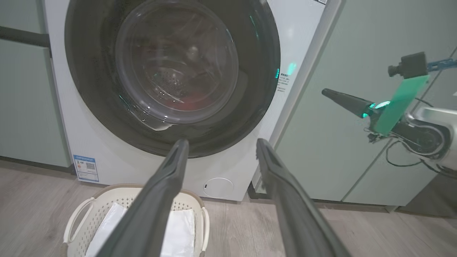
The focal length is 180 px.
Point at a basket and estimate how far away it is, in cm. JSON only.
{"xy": [121, 193], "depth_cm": 50.3}
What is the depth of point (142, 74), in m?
0.467
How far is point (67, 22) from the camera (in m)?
0.347
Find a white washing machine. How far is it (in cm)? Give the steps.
Pixel: (176, 69)
Edges: (59, 100), (286, 100)
Size in pixels = 286 - 59 = 227 px
True size ≈ 61.6 cm
Depth = focal length × true size / size in pixels = 180 × 61.6 / 227 = 48.8 cm
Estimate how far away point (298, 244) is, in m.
0.054
